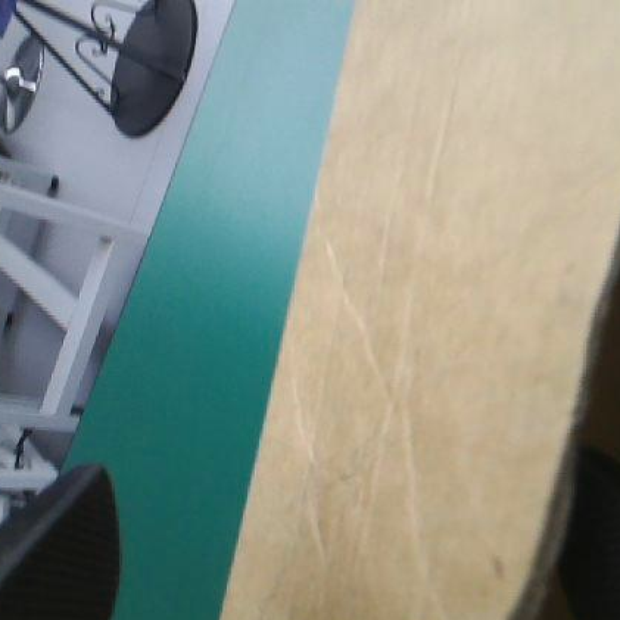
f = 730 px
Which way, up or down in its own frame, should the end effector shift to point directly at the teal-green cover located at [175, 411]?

down

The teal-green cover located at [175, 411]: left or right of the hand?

left

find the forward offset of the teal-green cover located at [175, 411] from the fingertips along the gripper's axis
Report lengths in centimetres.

34.4 centimetres

